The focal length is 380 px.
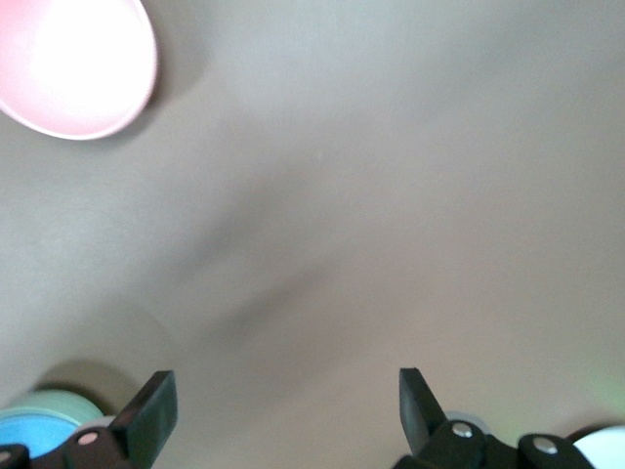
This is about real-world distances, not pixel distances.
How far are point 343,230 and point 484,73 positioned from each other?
0.657 feet

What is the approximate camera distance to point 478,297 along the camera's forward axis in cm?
43.6

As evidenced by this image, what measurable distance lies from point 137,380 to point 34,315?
135 millimetres

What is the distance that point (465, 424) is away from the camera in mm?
105

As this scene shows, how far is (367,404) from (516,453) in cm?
41.3

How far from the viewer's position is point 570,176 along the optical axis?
15.31 inches

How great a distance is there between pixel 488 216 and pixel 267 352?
0.293m

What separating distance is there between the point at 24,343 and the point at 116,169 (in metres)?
0.240

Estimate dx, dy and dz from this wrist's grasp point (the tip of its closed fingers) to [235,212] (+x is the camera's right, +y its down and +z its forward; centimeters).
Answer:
(-7.0, -8.4, 22.2)

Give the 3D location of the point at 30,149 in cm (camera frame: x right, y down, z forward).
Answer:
(-26.8, -8.2, 35.3)

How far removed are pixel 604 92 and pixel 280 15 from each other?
0.315 meters

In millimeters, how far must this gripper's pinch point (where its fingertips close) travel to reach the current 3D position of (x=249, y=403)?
350

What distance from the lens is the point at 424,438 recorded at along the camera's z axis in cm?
11.6

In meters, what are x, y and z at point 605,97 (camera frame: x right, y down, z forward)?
(0.282, -0.135, 0.363)

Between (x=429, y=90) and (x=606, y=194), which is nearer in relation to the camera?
(x=429, y=90)

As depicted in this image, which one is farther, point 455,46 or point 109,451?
point 455,46

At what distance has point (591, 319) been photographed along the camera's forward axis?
45.3 cm

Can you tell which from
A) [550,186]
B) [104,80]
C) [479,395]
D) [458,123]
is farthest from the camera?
[479,395]

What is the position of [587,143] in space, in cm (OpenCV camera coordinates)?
(27.6, -9.4, 37.9)

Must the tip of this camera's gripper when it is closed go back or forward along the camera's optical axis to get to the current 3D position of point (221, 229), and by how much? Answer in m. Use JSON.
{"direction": "forward", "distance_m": 0.227}

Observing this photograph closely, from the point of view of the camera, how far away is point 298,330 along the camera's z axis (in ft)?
1.443

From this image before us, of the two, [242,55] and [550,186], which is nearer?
[242,55]

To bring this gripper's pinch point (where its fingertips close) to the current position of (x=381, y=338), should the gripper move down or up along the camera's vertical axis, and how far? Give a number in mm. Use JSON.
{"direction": "down", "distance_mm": 62}

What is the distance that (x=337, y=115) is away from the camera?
1.171 ft

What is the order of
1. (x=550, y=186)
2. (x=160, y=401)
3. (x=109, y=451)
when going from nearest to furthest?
(x=109, y=451) < (x=160, y=401) < (x=550, y=186)

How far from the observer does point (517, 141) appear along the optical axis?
374mm

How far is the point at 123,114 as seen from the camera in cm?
33.1
